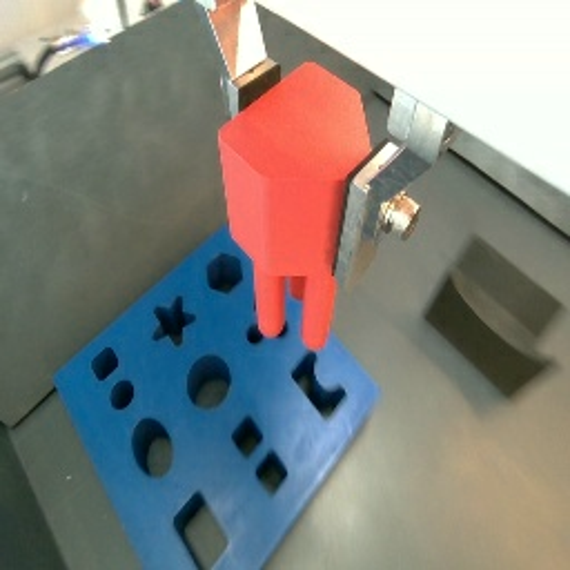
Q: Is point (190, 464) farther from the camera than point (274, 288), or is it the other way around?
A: point (190, 464)
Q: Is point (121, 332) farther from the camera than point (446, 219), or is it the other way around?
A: point (446, 219)
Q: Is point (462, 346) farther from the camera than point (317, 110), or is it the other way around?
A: point (462, 346)
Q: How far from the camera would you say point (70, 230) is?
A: The depth is 37.6 cm.
